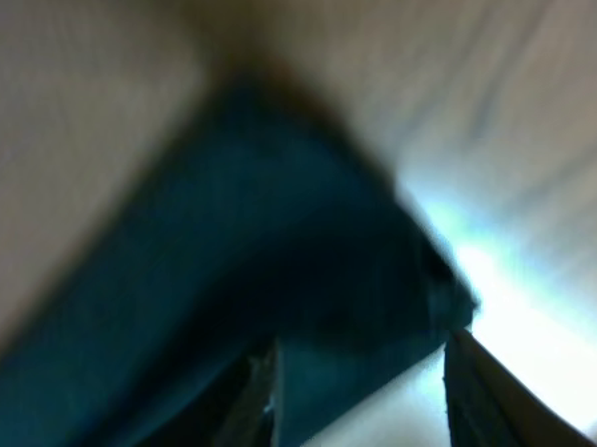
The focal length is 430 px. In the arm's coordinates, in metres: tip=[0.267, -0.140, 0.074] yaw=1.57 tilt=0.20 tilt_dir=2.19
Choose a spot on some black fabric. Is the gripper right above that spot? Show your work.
Black fabric: at (261, 248)
Spot straight below the gripper: (326, 225)
Gap right in the picture ~ -0.027 m
Gap up in the picture ~ -0.008 m
Picture right, in the arm's axes = (cos(yaw), sin(yaw)) = (cos(1.57), sin(1.57)) = (0.001, 1.000)
Picture up, in the arm's axes = (-sin(yaw), cos(yaw)) = (-1.000, 0.001)
Move = gap right * picture right + gap up * picture up = -0.027 * (0.001, 1.000) + (-0.008) * (-1.000, 0.001) = (0.008, -0.027) m
Target = tip + move = (0.267, -0.140) + (0.008, -0.027) = (0.275, -0.167) m
Length of the move = sqrt(0.008**2 + (-0.027)**2) = 0.028 m
Lined up (within 0.02 m)? 0.028 >= 0.02, so no
